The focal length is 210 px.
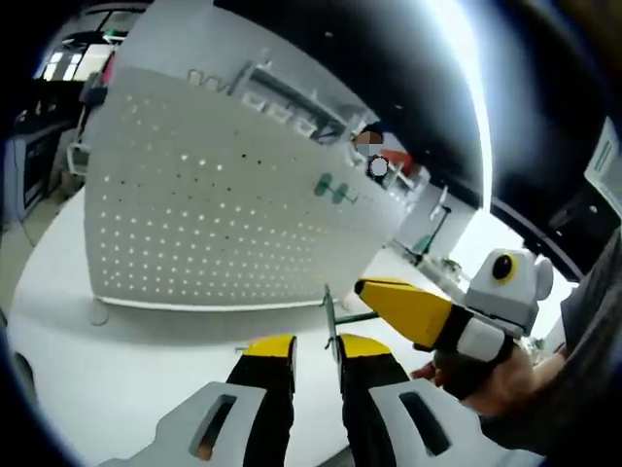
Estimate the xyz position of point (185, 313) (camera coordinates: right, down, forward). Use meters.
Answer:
(-0.250, 0.147, 0.326)

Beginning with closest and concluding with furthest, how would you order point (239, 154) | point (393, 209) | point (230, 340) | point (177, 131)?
point (177, 131), point (239, 154), point (230, 340), point (393, 209)

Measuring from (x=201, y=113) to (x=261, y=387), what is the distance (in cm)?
26.9

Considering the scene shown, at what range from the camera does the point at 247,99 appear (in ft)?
5.396

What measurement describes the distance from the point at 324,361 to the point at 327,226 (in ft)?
0.991

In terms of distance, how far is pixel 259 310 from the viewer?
0.454m

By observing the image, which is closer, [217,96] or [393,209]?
[217,96]

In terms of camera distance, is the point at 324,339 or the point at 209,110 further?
the point at 324,339

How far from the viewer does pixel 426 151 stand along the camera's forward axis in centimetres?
359.9

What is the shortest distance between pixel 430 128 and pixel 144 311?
392.8 centimetres

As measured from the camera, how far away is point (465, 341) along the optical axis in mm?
78

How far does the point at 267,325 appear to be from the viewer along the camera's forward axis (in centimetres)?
42.8

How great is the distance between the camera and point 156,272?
264 mm

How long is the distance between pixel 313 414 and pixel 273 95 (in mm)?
2976

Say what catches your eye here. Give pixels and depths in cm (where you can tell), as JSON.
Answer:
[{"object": "thin green metal hook", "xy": [331, 316]}, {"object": "white perforated mounting plate", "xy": [215, 208], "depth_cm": 27.4}]

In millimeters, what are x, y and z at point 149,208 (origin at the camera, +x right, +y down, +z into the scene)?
(-222, -39, 211)

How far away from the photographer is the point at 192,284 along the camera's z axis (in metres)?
0.319

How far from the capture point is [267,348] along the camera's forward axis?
9.1 cm
